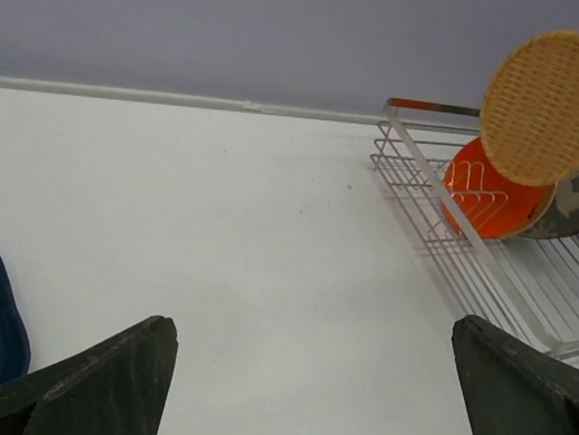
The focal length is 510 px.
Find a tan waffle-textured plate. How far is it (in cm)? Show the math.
Position in the image: (544, 127)
Edge pixels: (540, 186), (552, 32)
Apparent size = √((552 - 540)² + (186 - 32)²) = 154 px
Physical size ≈ 17.4 cm
Distance = focal length · physical size / apparent size = 510 · 17.4 / 154 = 57.6 cm
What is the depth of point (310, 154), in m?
0.721
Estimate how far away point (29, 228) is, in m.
0.474
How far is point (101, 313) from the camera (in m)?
0.448
